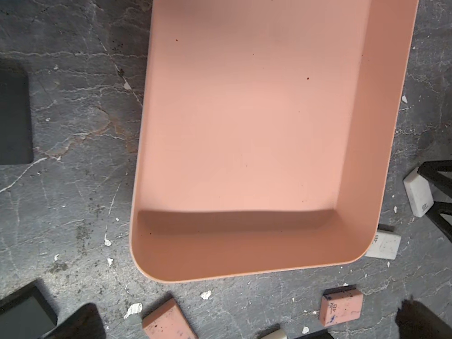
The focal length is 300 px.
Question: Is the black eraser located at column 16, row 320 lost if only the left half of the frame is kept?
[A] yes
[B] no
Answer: [B] no

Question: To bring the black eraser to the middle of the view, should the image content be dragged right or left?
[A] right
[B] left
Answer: [A] right

